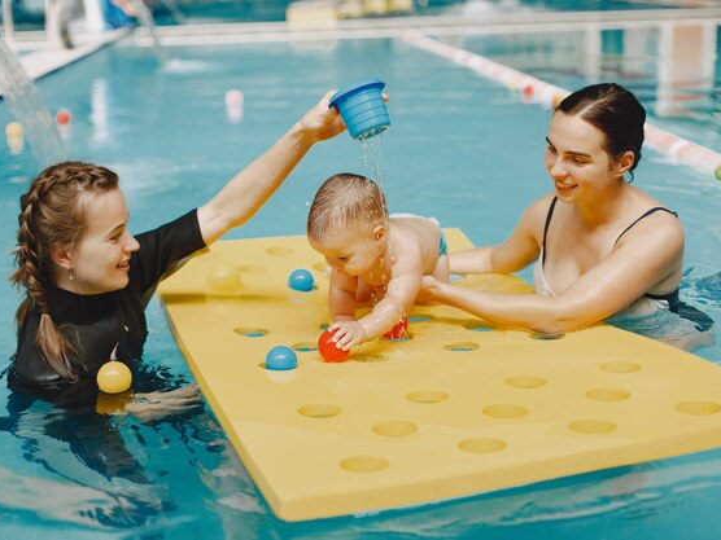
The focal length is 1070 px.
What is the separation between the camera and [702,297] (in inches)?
178

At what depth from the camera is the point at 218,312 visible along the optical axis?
3.77 meters

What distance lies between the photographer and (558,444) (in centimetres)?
256

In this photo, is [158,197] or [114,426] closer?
[114,426]

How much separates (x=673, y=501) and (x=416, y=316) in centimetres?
120

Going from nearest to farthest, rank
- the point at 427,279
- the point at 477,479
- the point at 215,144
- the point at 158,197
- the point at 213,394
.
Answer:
the point at 477,479 < the point at 213,394 < the point at 427,279 < the point at 158,197 < the point at 215,144

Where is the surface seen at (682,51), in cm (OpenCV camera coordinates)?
(376, -255, 1253)

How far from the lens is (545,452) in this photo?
2512 mm

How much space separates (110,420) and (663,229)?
184 cm

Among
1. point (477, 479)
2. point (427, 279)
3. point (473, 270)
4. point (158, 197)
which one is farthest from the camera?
point (158, 197)

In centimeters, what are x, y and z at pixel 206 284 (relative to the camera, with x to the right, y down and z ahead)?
(-58, 5, 408)

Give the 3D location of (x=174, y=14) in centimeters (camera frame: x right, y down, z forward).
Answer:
(-364, -500, 2104)

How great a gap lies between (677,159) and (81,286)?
5.10 metres

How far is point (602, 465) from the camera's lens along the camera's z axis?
8.32ft

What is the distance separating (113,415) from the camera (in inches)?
131

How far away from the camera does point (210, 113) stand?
9709mm

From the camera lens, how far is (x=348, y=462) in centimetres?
253

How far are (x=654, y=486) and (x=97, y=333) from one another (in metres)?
1.71

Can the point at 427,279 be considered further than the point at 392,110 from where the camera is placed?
No

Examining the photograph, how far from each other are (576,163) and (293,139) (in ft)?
2.99

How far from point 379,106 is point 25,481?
1.48 metres

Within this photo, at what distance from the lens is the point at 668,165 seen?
717 cm

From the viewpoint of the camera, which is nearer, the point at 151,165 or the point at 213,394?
the point at 213,394
